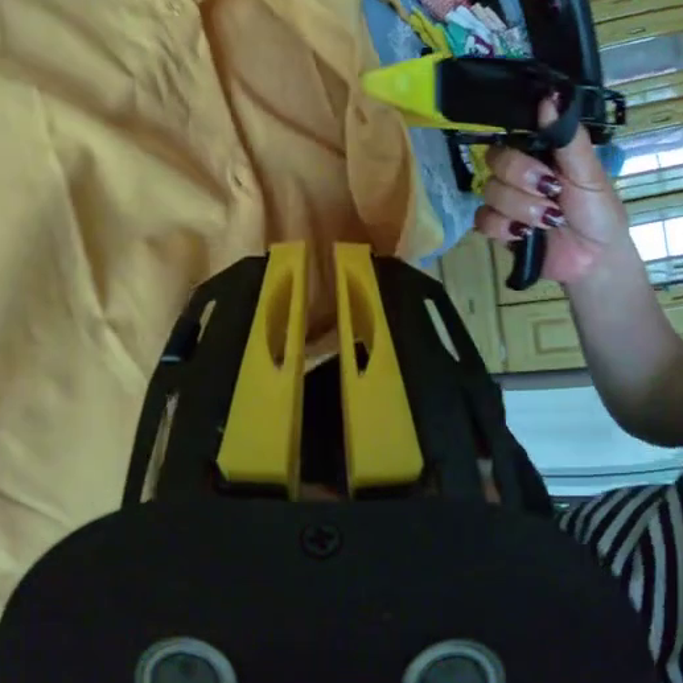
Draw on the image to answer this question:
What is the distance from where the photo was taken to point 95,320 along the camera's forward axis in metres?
0.11

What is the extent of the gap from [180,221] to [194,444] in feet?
0.34

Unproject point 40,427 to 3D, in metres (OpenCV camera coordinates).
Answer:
(-0.097, 0.034, 0.098)

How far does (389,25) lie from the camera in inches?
14.77

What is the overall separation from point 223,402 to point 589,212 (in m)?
0.21

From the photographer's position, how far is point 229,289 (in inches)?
3.88

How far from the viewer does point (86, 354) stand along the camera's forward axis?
4.45 inches

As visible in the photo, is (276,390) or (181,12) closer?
(276,390)

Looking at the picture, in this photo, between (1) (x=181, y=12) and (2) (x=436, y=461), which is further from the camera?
(1) (x=181, y=12)

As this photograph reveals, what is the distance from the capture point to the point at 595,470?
1.54 metres

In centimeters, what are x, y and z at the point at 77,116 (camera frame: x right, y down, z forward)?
(-9.6, -7.6, 9.5)

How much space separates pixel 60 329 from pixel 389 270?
110mm

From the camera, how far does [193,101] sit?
13.9cm

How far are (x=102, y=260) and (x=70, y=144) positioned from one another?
4.4 cm

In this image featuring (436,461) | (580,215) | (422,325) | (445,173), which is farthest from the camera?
(445,173)

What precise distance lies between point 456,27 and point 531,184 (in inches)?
20.95

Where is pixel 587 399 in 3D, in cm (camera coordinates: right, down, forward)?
(105.1, 29.4, 142.5)

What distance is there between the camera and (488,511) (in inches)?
2.28

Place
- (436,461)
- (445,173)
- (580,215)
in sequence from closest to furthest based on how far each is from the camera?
(436,461) → (580,215) → (445,173)

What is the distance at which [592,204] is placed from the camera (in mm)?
176

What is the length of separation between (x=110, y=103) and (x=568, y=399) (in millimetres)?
1769

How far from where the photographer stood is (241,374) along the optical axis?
8.1 cm
